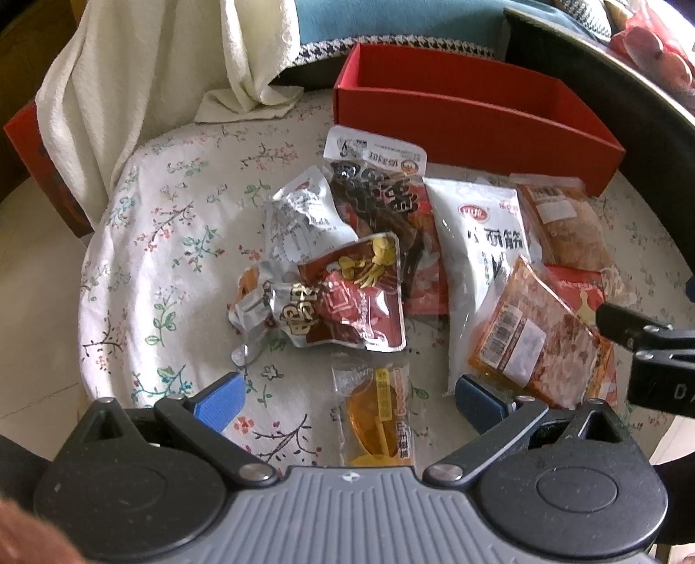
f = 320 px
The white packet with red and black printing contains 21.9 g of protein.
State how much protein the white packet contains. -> 21.9 g
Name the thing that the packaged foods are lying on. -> A floral-patterned cloth
From the camera's point of view, is the orange packet at pixel (376,414) more than 25 centimetres away? Yes or no? -> No
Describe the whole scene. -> Several plastic food packets in red, white, brown and orange lie on a pale floral cloth, with an open red box behind them. A cream towel hangs at the upper left, and a mesh bag of round reddish items is partly visible at the upper right. The dark jaws of a gripper with blue pads reach in from the bottom of the view.
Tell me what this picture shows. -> A black and grey gripper is held over several sealed food packets spread out on a flowery fabric surface, with an open red box behind them.
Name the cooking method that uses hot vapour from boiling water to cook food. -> Steaming
